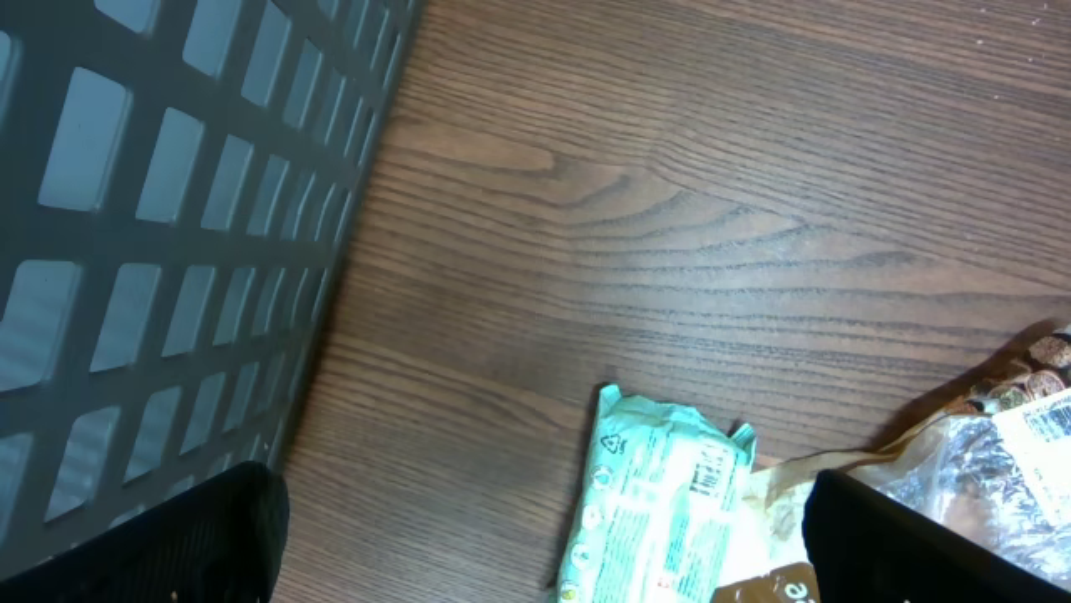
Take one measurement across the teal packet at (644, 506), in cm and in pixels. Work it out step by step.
True size ~ 7.0 cm
Edges: (583, 492), (729, 526)
Size in pixels = sqrt((729 - 583)**2 + (526 - 492)**2) = 150 px
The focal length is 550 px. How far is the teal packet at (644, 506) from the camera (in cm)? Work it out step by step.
Depth = focal length * true size / size in pixels = 550 * 7.0 / 150 = 25.7 cm
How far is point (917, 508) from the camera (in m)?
0.247
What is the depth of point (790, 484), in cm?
26.8
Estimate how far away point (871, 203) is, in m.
0.270
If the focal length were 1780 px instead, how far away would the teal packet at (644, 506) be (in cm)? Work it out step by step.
Depth = focal length * true size / size in pixels = 1780 * 7.0 / 150 = 83.1 cm
